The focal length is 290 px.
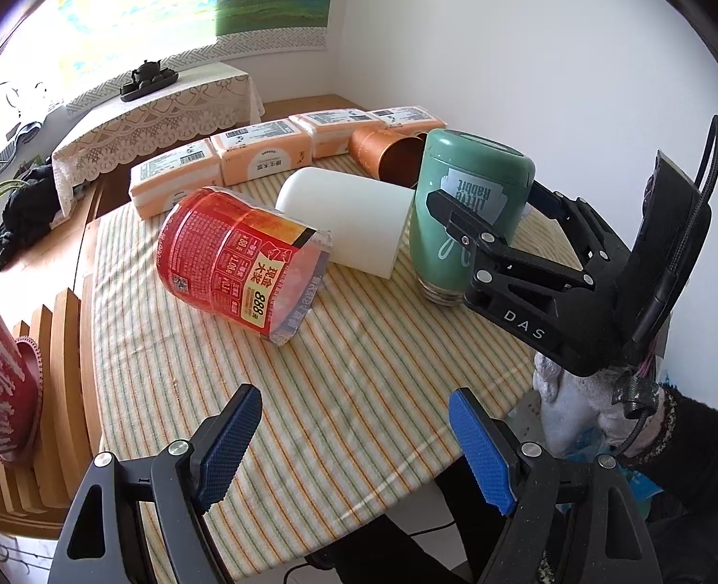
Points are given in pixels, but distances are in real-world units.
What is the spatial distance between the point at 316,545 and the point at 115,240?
34.5cm

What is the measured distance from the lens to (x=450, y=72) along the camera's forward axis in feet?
2.86

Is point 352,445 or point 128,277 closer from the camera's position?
point 352,445

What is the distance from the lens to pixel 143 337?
0.18 meters

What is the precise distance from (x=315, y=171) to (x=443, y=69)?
1125 mm

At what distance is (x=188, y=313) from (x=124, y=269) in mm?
104

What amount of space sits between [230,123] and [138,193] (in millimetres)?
758

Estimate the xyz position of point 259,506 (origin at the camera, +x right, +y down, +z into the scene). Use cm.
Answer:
(-5.8, 12.4, 12.9)

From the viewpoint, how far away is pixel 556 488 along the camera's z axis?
0.05 metres

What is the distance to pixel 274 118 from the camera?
1.22 metres

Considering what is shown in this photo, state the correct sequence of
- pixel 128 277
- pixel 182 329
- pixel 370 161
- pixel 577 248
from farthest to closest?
pixel 370 161, pixel 128 277, pixel 182 329, pixel 577 248

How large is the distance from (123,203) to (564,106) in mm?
1566

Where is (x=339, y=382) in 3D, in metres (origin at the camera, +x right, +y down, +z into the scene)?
(-0.013, 0.060, 0.186)

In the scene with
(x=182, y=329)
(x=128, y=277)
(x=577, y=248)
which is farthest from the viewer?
(x=128, y=277)

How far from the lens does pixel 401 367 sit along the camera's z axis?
19.8 cm

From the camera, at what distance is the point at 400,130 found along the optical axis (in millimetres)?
369

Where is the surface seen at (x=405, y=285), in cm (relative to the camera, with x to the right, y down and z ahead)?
(3.9, -0.6, 24.3)

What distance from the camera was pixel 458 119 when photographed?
3.175ft

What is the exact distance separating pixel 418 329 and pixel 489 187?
118 millimetres

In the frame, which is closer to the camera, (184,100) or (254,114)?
(184,100)

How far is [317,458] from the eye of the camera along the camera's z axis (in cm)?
15.3

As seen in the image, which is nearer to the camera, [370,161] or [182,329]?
[182,329]

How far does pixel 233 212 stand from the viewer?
0.15m
